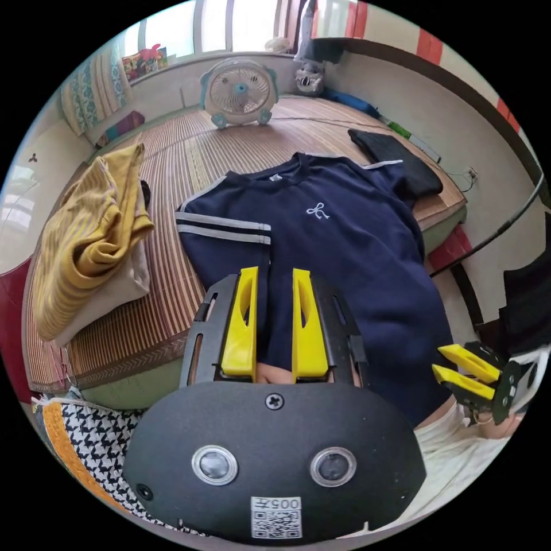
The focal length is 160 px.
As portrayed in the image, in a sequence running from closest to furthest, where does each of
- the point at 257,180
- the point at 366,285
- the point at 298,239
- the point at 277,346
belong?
the point at 277,346
the point at 366,285
the point at 298,239
the point at 257,180

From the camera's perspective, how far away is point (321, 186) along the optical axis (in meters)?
0.307

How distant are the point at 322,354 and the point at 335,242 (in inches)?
8.90

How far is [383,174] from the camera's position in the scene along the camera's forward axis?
1.044 ft

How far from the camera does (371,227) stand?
10.89 inches

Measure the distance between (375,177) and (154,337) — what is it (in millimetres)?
585

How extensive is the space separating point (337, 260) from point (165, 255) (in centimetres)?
28.1

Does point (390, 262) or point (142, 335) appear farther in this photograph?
point (390, 262)

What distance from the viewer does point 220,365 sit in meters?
0.063

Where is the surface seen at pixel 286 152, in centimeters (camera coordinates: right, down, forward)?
(2.5, -33.6, 35.5)

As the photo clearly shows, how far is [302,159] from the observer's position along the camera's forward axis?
0.314m

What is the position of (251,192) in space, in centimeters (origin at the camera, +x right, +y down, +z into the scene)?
(-4.9, -16.5, 28.4)

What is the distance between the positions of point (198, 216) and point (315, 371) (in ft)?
0.866

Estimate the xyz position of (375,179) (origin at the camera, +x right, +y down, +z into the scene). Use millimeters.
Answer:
(254, -255, 325)

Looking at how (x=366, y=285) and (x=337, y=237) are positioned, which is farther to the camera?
(x=337, y=237)

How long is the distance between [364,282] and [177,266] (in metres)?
0.287

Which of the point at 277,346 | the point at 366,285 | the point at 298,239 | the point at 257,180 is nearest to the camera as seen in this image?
the point at 277,346

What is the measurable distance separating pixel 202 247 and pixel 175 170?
0.923ft

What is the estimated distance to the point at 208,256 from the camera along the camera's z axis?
22.0 centimetres

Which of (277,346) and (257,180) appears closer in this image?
(277,346)

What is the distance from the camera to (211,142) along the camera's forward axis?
36.7cm

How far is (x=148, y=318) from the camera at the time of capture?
20.0 centimetres

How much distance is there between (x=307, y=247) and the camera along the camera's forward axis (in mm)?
250
